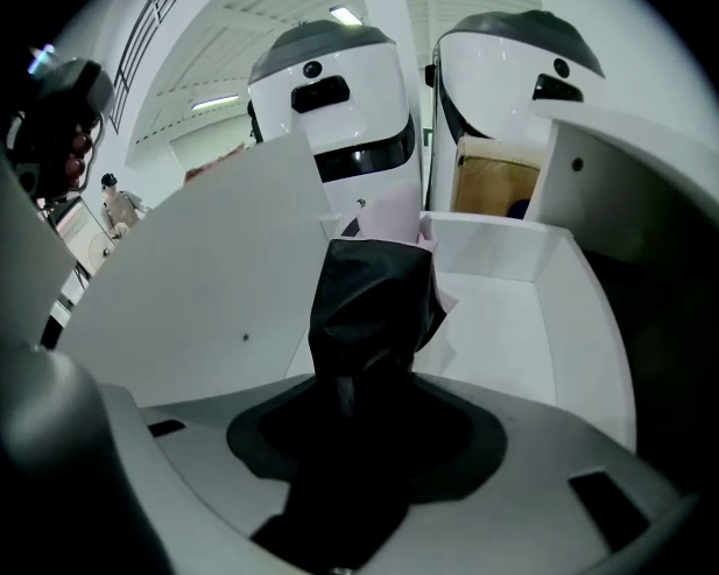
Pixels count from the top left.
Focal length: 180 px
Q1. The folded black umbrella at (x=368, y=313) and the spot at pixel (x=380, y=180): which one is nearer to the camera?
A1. The folded black umbrella at (x=368, y=313)

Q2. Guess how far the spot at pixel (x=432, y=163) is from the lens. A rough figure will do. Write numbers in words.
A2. Sixty centimetres

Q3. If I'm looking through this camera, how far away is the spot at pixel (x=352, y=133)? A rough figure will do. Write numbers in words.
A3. Forty-four centimetres

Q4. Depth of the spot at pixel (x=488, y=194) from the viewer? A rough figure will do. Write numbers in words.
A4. Twenty-four centimetres

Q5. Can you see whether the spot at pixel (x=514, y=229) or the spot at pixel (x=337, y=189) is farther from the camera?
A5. The spot at pixel (x=337, y=189)

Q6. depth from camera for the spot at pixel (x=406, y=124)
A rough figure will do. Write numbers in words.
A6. Forty-four centimetres

